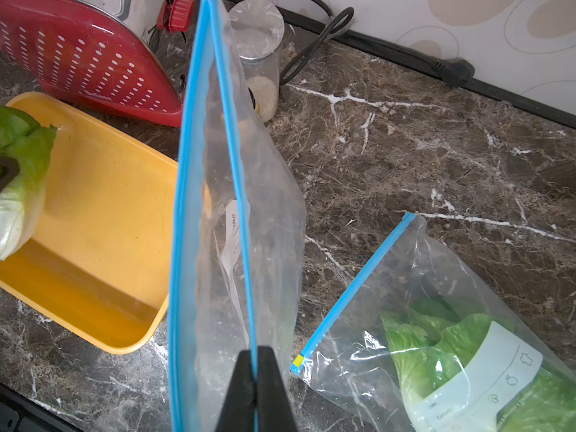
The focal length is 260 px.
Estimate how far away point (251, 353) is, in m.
0.09
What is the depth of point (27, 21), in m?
0.28
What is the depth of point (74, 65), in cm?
33.0
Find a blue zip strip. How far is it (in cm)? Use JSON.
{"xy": [385, 247], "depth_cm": 35.8}
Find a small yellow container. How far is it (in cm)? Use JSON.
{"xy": [89, 271], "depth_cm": 41.5}
